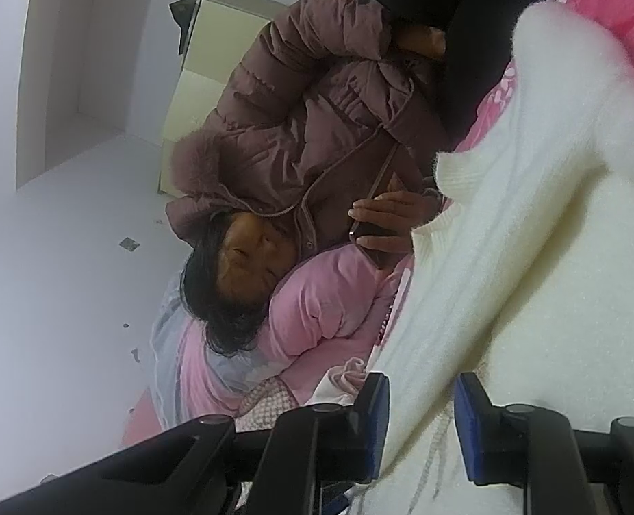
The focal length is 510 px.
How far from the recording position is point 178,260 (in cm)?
238.1

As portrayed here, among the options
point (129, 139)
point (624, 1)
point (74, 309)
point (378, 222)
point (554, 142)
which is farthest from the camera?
point (129, 139)

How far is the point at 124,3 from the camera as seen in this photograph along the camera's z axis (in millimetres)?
2647

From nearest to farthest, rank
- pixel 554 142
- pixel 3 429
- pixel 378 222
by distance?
pixel 554 142, pixel 378 222, pixel 3 429

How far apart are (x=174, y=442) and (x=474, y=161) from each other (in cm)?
35.8

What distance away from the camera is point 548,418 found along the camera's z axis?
84mm

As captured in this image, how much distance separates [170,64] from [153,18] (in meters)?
0.299

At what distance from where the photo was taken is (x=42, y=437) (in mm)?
1517

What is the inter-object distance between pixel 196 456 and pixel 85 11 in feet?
10.828

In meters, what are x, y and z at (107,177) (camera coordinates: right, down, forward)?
(-1.215, -0.453, 2.748)

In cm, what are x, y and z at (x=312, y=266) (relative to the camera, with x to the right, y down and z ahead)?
(-0.8, 1.5, 84.3)

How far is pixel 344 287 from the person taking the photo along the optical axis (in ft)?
2.662

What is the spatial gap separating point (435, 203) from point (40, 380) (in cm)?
167.8

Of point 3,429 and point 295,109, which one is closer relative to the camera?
point 295,109

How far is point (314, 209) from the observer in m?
0.838

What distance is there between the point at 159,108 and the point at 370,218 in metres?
2.725

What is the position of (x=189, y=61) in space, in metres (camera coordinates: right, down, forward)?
(-0.645, -0.927, 2.298)

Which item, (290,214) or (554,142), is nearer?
(554,142)

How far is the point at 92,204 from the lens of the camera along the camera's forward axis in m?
2.547

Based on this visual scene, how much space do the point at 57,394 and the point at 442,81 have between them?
1.671 metres

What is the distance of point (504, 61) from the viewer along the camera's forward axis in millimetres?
595

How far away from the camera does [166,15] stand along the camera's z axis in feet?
8.677

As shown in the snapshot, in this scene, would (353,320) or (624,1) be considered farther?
(353,320)
